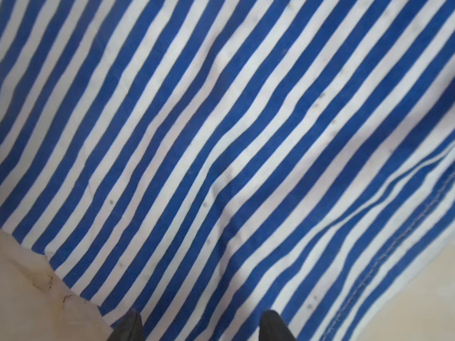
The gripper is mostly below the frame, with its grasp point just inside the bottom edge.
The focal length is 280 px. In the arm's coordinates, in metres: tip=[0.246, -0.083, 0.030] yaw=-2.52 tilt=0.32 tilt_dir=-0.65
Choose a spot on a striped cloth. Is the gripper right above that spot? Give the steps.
Striped cloth: pixel (233, 114)
Spot straight below the gripper: (200, 288)
Gap right in the picture ≈ 0.013 m
Gap up in the picture ≈ 0.067 m
Picture right, in the arm's axes = (cos(yaw), sin(yaw)) = (cos(-2.52), sin(-2.52)) = (-0.813, -0.582)
Picture up, in the arm's axes = (-sin(yaw), cos(yaw)) = (0.582, -0.813)
Move = gap right × picture right + gap up × picture up = 0.013 × (-0.813, -0.582) + 0.067 × (0.582, -0.813) = (0.028, -0.062) m
Target = tip + move = (0.246, -0.083) + (0.028, -0.062) = (0.274, -0.145) m
Distance to move = √(0.028² + (-0.062)²) = 0.068 m
Lined up (within 0.02 m)? 0.068 ≥ 0.02, so no
